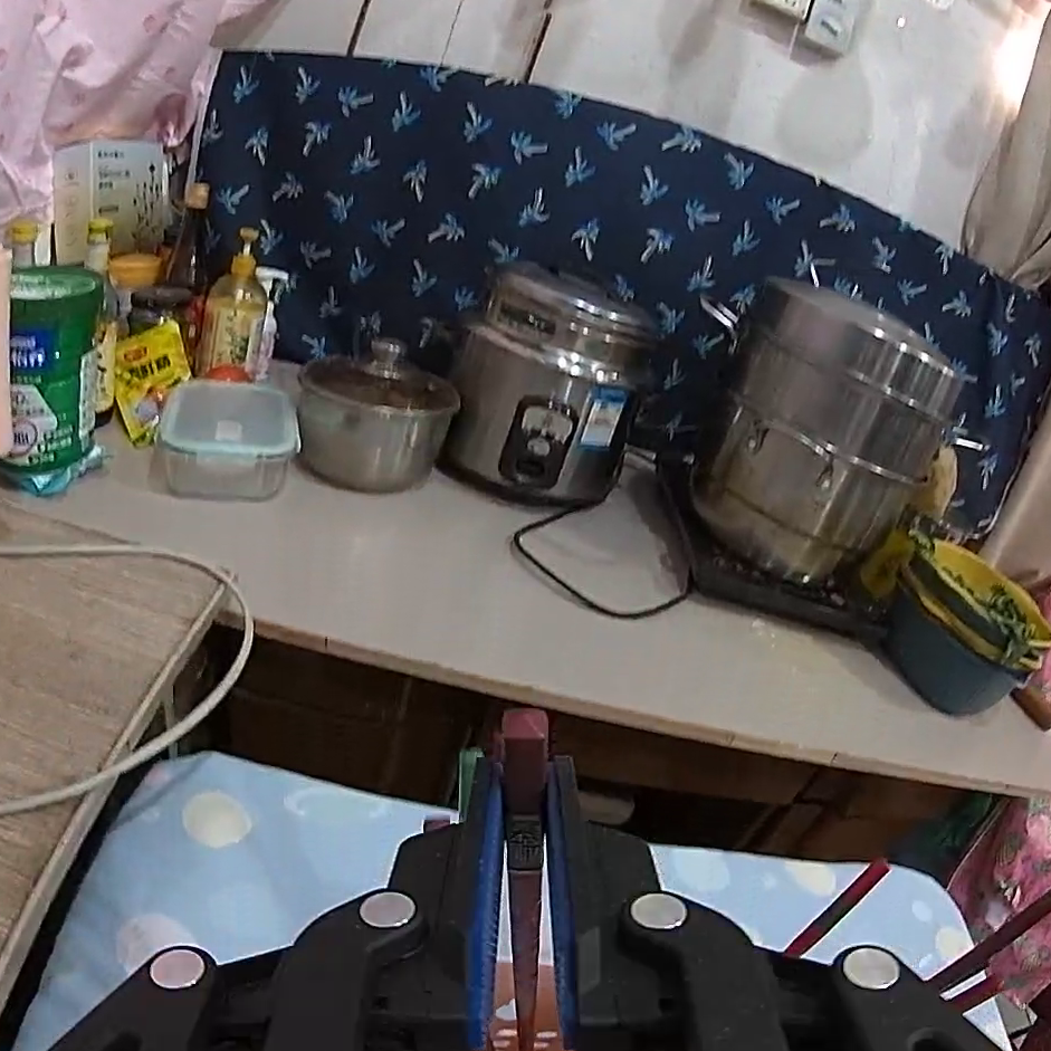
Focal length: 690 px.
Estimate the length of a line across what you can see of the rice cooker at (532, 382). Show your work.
Physical span ~ 22.0 cm
Endpoints: (457, 353), (632, 421)
Apparent span = sqrt((632 - 457)**2 + (421 - 353)**2) = 188 px
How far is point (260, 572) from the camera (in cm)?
56.7
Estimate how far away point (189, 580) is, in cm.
48.9
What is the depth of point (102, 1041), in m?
0.05
